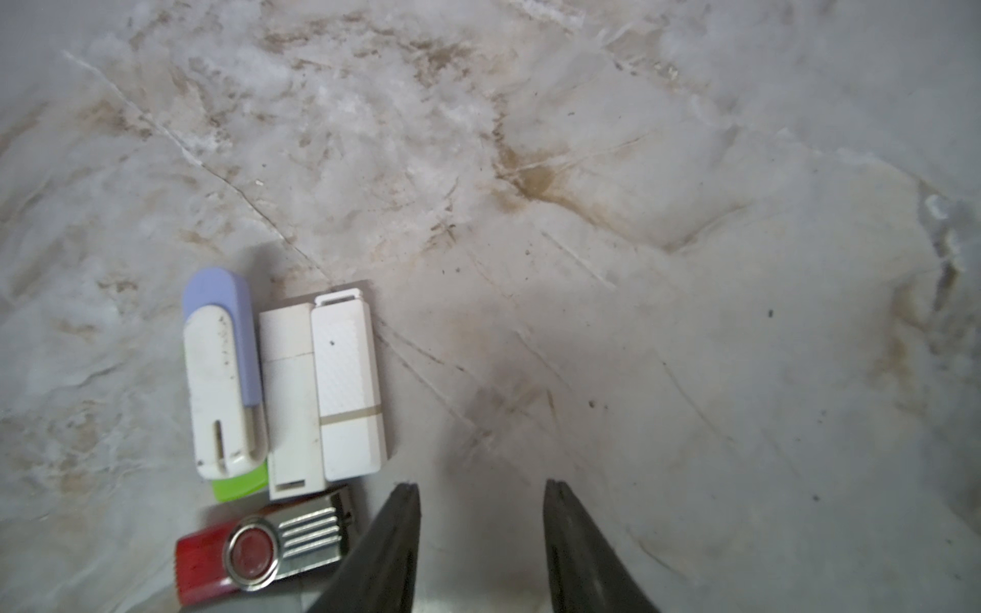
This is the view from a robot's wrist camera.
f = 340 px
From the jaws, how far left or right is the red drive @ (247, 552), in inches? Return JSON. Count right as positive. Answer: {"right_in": -2.8}
